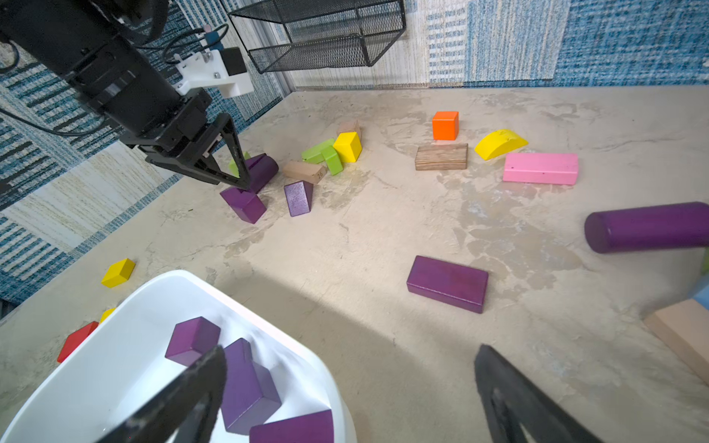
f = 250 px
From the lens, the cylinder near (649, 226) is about 18 centimeters away.
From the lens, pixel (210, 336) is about 24 centimeters away.
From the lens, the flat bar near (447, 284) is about 21 centimeters away.
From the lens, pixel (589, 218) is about 20 centimeters away.
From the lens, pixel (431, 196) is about 29 centimeters away.
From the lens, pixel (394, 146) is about 38 centimeters away.
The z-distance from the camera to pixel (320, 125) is 50 centimeters.
